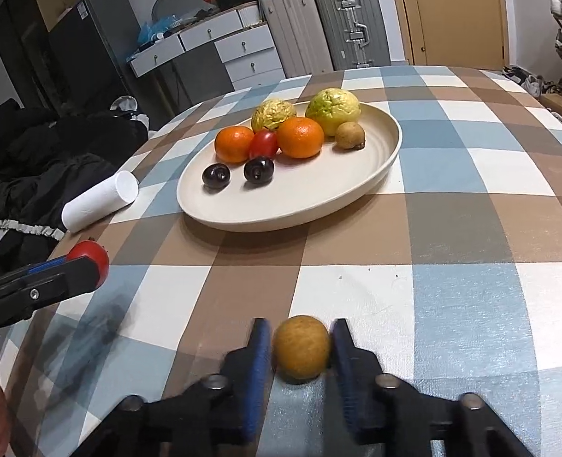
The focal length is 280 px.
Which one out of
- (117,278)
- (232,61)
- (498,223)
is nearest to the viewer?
(498,223)

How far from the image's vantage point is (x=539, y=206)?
0.457ft

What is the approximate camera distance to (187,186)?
249 millimetres

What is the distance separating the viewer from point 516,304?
0.105 metres

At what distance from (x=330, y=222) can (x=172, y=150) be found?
0.324 m

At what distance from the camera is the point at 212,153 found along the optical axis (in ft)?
0.959

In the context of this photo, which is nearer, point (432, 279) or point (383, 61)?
point (432, 279)

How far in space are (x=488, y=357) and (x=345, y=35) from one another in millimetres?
1720

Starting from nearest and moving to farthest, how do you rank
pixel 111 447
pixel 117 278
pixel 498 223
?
pixel 111 447
pixel 498 223
pixel 117 278

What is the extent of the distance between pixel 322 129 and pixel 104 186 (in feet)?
0.872

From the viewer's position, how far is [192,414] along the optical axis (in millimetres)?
62

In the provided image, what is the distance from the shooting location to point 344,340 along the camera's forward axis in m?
0.101

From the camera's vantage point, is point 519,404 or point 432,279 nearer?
point 519,404

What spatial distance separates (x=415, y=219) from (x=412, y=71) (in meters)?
0.380

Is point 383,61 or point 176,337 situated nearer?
point 176,337

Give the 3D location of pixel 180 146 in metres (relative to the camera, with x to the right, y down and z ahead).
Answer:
(-0.159, -0.132, 0.415)

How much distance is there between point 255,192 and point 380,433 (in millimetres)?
202

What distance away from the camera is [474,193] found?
168 millimetres

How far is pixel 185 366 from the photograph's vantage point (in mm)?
142

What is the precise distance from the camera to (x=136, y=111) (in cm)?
89.6

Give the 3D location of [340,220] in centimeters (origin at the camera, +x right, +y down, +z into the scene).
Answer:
(4.0, -0.6, 18.7)

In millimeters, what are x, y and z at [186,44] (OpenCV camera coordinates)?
(-609, -1188, 1455)

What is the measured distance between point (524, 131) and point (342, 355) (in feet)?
1.006
